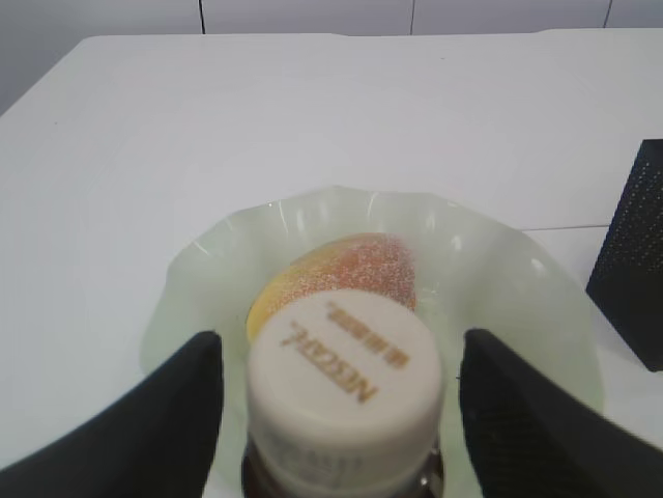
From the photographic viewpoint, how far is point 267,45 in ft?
2.779

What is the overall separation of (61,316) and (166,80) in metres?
0.462

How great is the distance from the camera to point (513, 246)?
292 millimetres

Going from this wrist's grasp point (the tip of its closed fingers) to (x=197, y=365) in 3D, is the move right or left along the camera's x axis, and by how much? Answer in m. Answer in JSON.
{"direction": "left", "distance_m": 0.028}

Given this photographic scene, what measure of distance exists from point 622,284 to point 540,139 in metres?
0.272

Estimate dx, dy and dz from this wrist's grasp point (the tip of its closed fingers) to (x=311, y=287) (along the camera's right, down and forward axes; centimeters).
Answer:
(-1.3, -0.4, 13.0)

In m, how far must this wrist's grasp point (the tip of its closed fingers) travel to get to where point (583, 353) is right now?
0.162

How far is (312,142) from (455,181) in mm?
157

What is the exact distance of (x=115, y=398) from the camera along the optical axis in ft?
0.903

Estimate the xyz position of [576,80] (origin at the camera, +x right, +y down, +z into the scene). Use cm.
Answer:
(32.8, -20.3, 69.2)

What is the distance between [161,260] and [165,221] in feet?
0.175

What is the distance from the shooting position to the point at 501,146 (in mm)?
526

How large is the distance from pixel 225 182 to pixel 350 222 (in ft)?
0.576

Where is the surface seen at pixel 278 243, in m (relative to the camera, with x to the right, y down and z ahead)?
(-0.034, 0.007, 0.323)

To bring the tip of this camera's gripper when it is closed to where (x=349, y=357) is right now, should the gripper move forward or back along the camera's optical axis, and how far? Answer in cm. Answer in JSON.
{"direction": "back", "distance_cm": 3.8}

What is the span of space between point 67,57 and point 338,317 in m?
0.856

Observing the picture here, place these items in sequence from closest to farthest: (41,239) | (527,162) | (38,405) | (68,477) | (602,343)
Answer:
1. (68,477)
2. (38,405)
3. (602,343)
4. (41,239)
5. (527,162)

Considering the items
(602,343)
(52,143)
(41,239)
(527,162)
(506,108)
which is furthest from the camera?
(506,108)

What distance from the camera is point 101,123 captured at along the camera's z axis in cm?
57.7

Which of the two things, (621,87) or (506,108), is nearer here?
(506,108)

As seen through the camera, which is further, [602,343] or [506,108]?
[506,108]

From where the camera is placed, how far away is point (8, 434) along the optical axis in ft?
0.847

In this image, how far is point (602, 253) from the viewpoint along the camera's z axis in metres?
0.322

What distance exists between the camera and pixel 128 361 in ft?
0.970

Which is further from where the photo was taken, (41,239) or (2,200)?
(2,200)

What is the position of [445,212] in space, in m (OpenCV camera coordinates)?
(0.073, -0.012, 0.328)

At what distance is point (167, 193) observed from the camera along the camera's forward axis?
452mm
